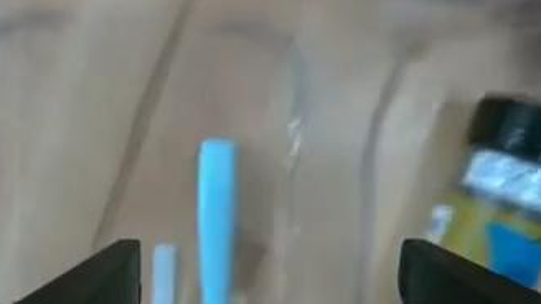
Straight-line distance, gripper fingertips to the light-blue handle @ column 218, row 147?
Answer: 12.1 cm.
